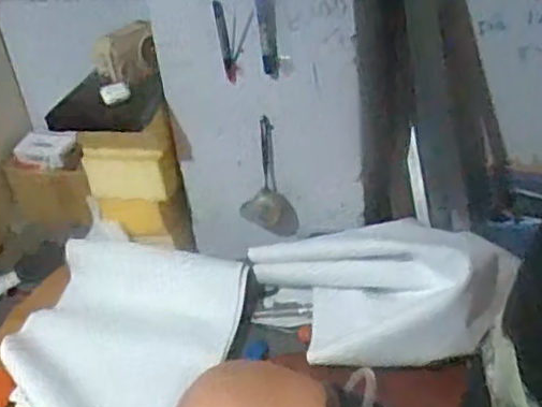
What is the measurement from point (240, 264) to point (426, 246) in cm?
32.6

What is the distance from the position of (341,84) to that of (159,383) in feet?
1.916

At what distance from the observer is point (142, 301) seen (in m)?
1.171

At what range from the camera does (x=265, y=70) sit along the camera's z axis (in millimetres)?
1124

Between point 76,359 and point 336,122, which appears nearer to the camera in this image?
point 76,359

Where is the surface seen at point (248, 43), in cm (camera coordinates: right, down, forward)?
(-3.7, -25.9, 112.9)

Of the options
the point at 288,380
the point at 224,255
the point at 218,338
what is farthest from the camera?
the point at 224,255

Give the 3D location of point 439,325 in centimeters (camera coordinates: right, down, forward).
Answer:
(24.2, 17.6, 101.6)

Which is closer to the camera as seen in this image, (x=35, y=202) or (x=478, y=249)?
(x=478, y=249)

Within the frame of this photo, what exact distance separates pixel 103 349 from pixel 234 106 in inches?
17.42

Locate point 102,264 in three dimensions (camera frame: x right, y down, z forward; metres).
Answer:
(-0.290, 0.105, 1.212)

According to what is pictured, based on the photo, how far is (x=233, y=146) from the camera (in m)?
1.209

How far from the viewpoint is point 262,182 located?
1.262 metres

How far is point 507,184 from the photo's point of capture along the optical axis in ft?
4.469

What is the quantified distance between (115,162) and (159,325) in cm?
28.0

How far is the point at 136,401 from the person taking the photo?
1.046 metres

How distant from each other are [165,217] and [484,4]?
2.294 feet

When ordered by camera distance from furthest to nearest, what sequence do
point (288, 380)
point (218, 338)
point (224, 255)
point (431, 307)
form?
point (224, 255)
point (218, 338)
point (431, 307)
point (288, 380)

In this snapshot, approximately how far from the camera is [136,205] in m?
1.239

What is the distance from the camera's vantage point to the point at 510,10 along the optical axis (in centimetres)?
127.1

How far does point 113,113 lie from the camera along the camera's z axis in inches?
45.13

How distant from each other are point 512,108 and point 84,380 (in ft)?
2.913

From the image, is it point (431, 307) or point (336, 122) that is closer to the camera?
point (431, 307)
